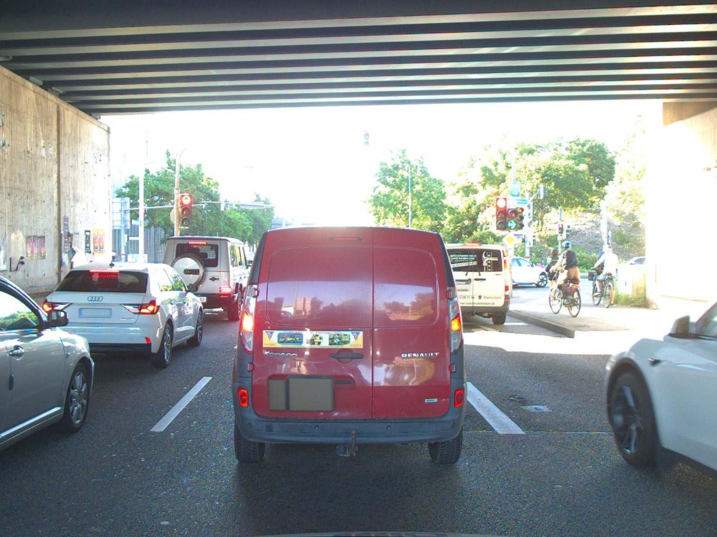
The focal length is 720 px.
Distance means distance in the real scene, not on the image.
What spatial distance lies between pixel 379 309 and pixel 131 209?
201 feet

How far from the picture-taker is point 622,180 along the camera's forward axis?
5417 centimetres

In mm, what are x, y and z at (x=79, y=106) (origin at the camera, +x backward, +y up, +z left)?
(-18533, 3981, 7182)

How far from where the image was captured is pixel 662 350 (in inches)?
210

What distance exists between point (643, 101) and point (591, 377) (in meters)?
10.9

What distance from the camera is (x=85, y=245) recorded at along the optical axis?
17.9m

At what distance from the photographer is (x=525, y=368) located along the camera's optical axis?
34.7 ft

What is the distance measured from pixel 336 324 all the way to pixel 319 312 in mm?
143

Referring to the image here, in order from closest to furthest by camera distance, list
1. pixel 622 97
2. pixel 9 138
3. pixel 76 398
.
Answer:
pixel 76 398
pixel 9 138
pixel 622 97

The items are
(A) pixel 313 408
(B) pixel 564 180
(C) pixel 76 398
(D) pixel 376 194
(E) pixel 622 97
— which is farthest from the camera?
(D) pixel 376 194

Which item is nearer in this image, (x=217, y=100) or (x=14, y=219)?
(x=14, y=219)

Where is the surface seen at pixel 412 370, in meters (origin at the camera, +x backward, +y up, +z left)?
(-5.09, -0.69, -0.38)

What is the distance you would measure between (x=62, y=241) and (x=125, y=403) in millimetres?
9869

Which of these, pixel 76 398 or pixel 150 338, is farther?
pixel 150 338

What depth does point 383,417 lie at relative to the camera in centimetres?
504

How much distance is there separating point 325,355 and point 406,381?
0.60 metres

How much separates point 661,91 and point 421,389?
579 inches

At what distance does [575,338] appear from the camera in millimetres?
14518

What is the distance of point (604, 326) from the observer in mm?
15036

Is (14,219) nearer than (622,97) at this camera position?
Yes

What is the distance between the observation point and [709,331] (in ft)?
14.8

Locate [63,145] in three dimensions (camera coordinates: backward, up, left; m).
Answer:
(-16.61, 2.71, 6.80)

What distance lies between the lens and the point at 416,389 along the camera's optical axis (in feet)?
16.7
